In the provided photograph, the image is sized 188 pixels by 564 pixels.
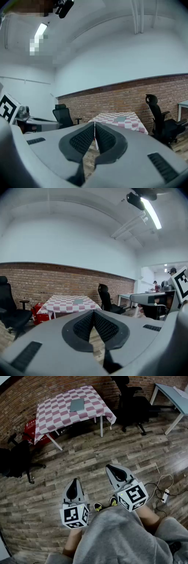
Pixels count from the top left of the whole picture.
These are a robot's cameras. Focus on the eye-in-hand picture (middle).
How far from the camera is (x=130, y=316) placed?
1678 millimetres

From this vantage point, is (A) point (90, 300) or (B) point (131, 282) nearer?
(A) point (90, 300)

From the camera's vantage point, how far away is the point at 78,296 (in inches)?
50.48

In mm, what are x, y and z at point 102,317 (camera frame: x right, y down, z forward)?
(14, 57, 79)

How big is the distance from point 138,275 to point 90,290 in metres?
2.57

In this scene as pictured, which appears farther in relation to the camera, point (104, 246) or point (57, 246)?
point (104, 246)

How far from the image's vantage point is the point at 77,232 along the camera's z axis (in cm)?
112.9

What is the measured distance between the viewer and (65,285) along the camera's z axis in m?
1.20

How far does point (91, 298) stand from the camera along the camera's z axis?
1.48 meters

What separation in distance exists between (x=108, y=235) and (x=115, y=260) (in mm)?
975

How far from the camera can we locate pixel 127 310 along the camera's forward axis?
220.1 cm

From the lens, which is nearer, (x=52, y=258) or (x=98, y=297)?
(x=52, y=258)

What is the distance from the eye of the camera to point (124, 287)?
6.949 ft

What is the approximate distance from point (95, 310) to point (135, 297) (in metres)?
0.13

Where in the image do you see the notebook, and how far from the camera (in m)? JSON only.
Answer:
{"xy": [78, 302], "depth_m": 0.882}

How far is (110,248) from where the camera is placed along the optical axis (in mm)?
1623

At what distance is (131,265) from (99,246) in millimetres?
1713

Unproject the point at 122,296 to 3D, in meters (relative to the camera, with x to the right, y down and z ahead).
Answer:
(1.021, 0.499, 1.808)
